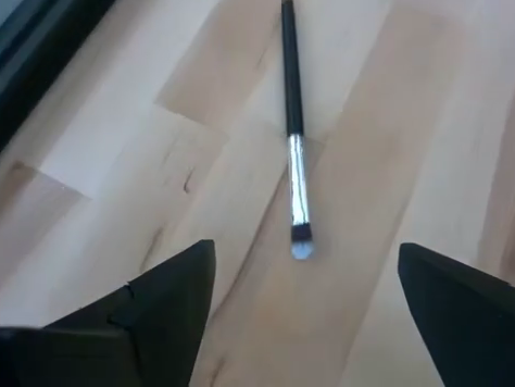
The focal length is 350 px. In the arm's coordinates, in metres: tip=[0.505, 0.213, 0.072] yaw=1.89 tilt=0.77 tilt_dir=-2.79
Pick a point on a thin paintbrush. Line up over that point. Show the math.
Thin paintbrush: pixel (302, 245)
Spot straight below the gripper: (304, 279)
Gap right in the image ~ 0.000 m
Gap up in the image ~ 0.014 m
Image right, in the arm's axes = (cos(yaw), sin(yaw)) = (cos(1.89), sin(1.89)) = (-0.314, 0.949)
Image up, in the arm's axes = (-sin(yaw), cos(yaw)) = (-0.949, -0.314)
Move = gap right * image right + gap up * image up = 0.000 * (-0.314, 0.949) + 0.014 * (-0.949, -0.314) = (-0.013, -0.004) m
New position = tip + move = (0.505, 0.213) + (-0.013, -0.004) = (0.492, 0.209) m
Length of the move = sqrt((-0.013)**2 + (-0.004)**2) = 0.014 m
Lined up already (within 0.02 m)? 0.014 < 0.02, so yes
